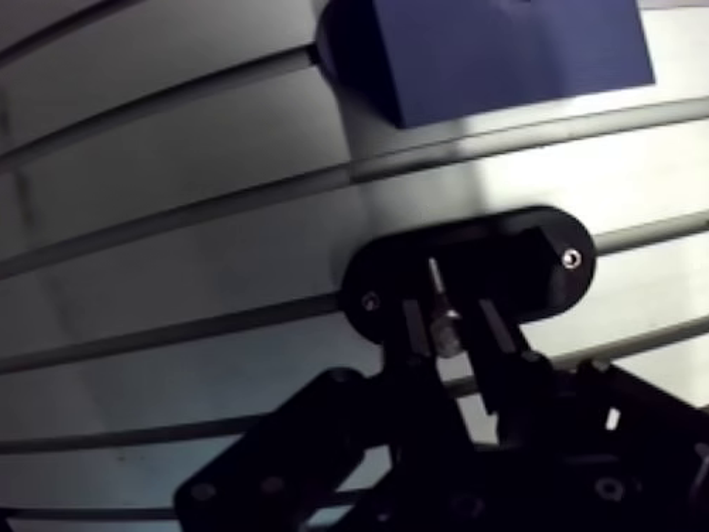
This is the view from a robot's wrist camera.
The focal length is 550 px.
Tell me the distance from the viewpoint to the dark blue block at (491, 51). Answer: Around 13.2 centimetres.
Say how far the small screw at (572, 259) is from the dark blue block at (491, 51). Answer: Around 10.4 centimetres.
The surface at (41, 456) vs the slotted aluminium table at (152, 212), which is nearer the lens? Answer: The slotted aluminium table at (152, 212).
